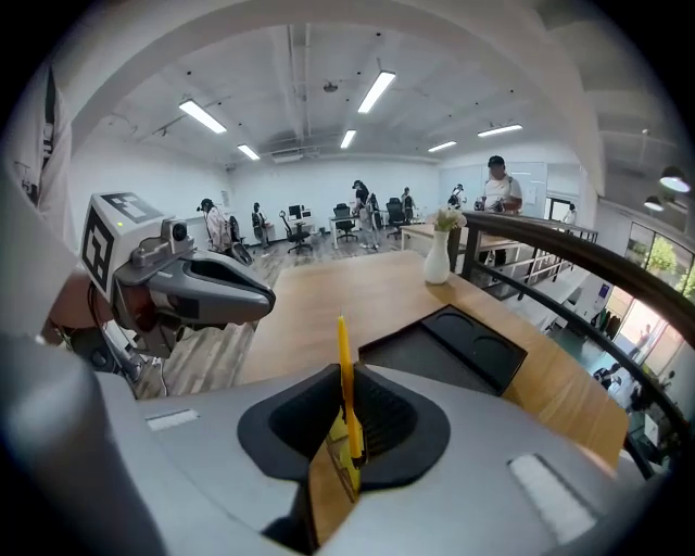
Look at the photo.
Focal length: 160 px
Going by depth from the camera, is the box at pixel column 456, row 345 the nearer one relative to point column 339, row 254? Reply YES or NO.
Answer:
YES
